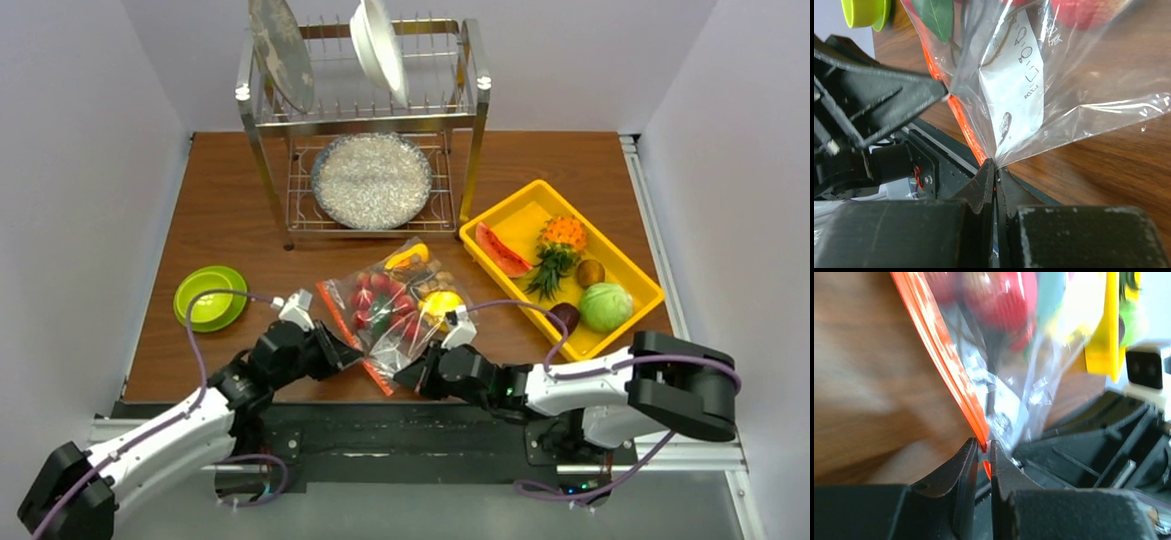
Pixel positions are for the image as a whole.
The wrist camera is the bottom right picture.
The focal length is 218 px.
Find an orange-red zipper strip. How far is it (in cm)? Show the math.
Location: (945, 362)
Opposite edges: (933, 363), (956, 353)
Apparent size = sqrt((956 - 933)^2 + (363 - 353)^2) = 25 px
Real size: about 1.5 cm
Depth = focal length * real size / apparent size = 218 * 1.5 / 25 = 13.1 cm
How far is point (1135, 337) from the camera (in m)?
0.45
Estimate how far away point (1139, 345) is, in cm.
21.8
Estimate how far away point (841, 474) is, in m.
0.12
